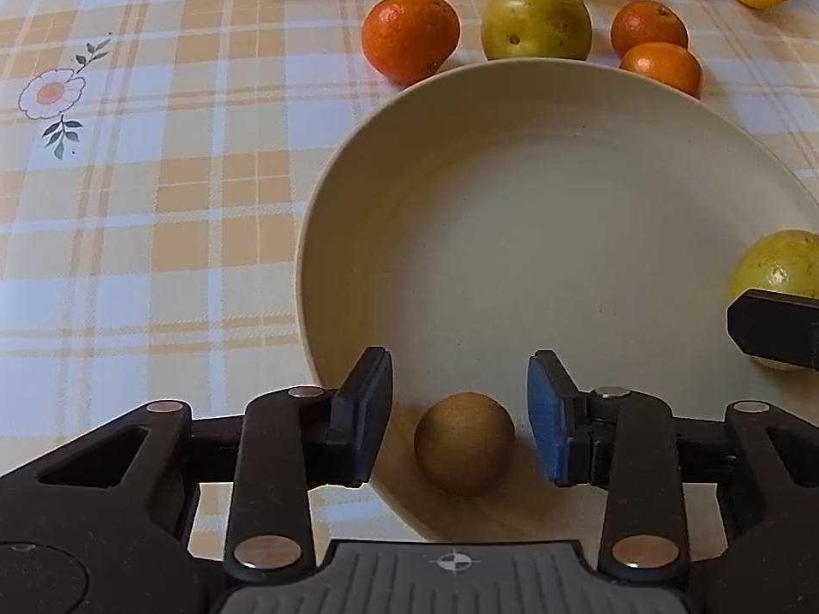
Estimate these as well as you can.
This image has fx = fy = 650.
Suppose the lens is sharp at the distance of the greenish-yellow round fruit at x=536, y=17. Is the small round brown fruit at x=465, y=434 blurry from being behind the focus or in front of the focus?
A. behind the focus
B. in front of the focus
B. in front of the focus

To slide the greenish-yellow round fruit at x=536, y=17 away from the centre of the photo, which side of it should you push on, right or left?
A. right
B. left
B. left

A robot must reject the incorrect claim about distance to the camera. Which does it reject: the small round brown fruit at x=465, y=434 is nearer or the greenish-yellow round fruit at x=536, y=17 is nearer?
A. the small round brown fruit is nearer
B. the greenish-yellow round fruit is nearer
B. the greenish-yellow round fruit is nearer

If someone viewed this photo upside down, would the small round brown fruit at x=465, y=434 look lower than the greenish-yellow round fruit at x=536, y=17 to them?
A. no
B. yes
A. no

